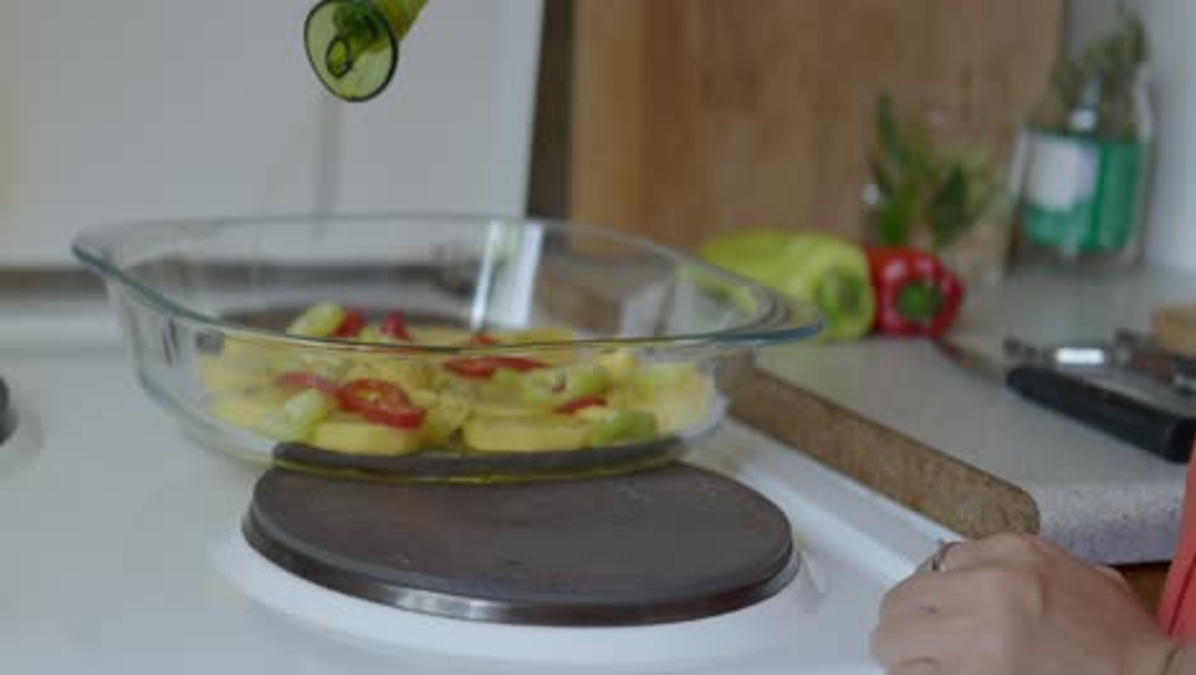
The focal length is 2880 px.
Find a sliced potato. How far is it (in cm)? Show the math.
Location: (525, 433)
Opposite edges: (463, 433), (589, 433)
Span in the image = 589 - 463 = 126 px
Actual span ~ 4.6 cm
Distance from the camera = focal length * actual span / span in the image = 2880 * 4.6 / 126 = 105.1 cm
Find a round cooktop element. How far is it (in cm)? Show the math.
Location: (530, 543)
Opposite edges: (244, 527), (796, 553)
Span in the image = sqrt((796 - 244)**2 + (553 - 527)**2) = 553 px
Actual span ~ 18.7 cm
Distance from the camera = focal length * actual span / span in the image = 2880 * 18.7 / 553 = 97.4 cm
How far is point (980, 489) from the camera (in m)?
1.048
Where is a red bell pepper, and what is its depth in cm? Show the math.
Location: (913, 292)
Opposite edges: (870, 249), (949, 325)
Span in the image = sqrt((949 - 870)**2 + (325 - 249)**2) = 110 px
Actual span ~ 5.0 cm
Distance from the camera = focal length * actual span / span in the image = 2880 * 5.0 / 110 = 130.9 cm
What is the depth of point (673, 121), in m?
1.450
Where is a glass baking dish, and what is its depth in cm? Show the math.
Location: (433, 343)
Opposite edges: (121, 323), (811, 333)
Span in the image = sqrt((811 - 121)**2 + (333 - 323)**2) = 690 px
Actual span ~ 26.3 cm
Distance from the camera = focal length * actual span / span in the image = 2880 * 26.3 / 690 = 109.8 cm
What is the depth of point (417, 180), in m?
1.409
